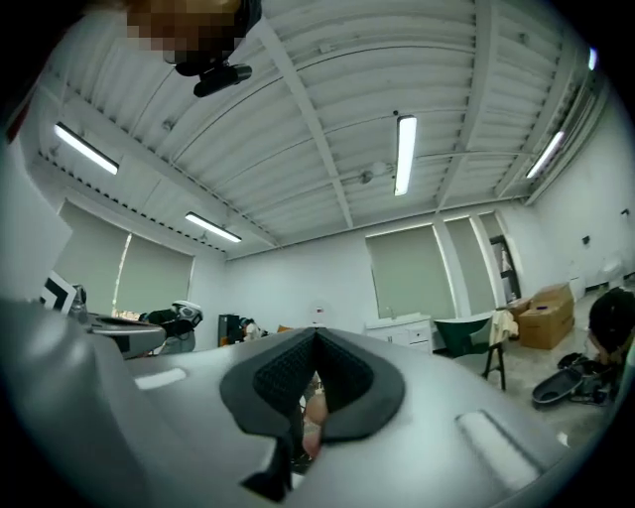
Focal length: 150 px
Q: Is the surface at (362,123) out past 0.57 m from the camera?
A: Yes
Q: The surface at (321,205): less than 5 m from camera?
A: Yes
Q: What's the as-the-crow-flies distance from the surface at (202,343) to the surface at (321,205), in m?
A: Approximately 4.31 m
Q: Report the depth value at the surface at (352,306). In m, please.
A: Approximately 2.75 m
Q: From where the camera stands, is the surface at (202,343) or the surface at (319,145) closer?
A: The surface at (319,145)
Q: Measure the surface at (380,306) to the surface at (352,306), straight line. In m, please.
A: Approximately 0.53 m
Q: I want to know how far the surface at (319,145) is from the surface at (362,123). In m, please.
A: Approximately 0.55 m
